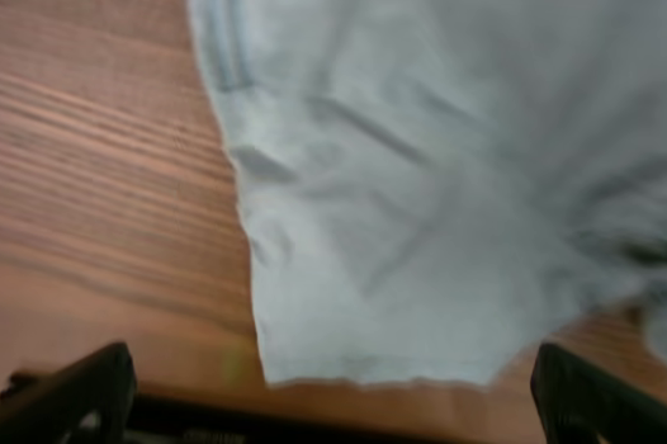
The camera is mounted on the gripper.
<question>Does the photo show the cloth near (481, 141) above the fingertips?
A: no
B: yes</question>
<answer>B</answer>
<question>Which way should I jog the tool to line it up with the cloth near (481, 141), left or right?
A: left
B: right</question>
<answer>B</answer>
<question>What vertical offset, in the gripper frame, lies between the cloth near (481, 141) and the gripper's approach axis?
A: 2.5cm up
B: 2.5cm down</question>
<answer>A</answer>
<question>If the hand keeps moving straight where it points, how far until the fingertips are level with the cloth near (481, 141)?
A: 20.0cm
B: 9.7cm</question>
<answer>B</answer>
